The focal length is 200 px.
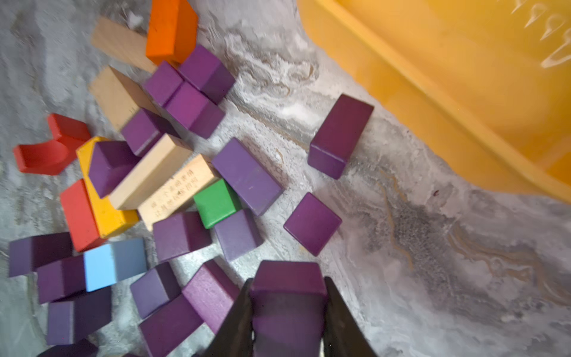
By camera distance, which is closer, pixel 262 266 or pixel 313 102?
pixel 262 266

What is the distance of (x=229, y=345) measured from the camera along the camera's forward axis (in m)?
0.061

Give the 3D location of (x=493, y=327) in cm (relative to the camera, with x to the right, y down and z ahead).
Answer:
(13.8, 9.4, 13.2)

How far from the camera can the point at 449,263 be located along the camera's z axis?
14.2 cm

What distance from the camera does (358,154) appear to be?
0.163 metres

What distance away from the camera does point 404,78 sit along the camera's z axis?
10.1 centimetres

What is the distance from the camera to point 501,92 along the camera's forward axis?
145 mm

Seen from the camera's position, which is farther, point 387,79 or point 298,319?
point 387,79

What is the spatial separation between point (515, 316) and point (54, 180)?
42.6cm

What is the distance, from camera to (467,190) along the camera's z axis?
14.5 centimetres

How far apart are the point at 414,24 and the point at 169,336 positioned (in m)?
0.301

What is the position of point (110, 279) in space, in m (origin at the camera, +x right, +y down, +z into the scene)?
(-0.139, 0.078, 0.159)

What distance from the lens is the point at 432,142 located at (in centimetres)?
13.6

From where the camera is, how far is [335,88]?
173mm

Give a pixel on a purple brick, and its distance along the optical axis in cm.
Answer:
[288,275], 8.7 cm

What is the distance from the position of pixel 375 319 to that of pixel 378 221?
0.066m

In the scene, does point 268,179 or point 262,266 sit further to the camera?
point 268,179

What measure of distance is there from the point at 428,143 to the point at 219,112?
0.551 ft
